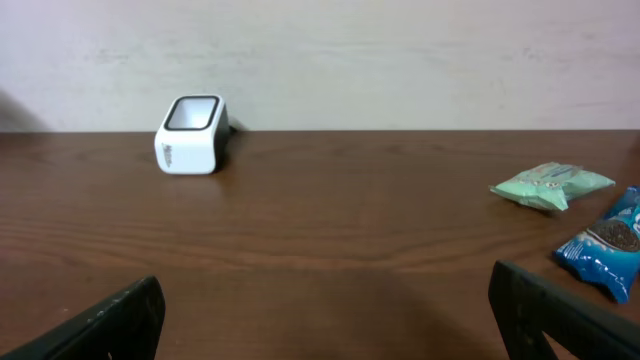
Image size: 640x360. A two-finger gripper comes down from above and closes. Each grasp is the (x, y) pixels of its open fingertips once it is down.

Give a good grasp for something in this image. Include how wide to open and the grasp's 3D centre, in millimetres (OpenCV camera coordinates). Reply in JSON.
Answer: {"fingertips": [[502, 179], [577, 212]], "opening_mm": 90, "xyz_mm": [274, 21, 400]}

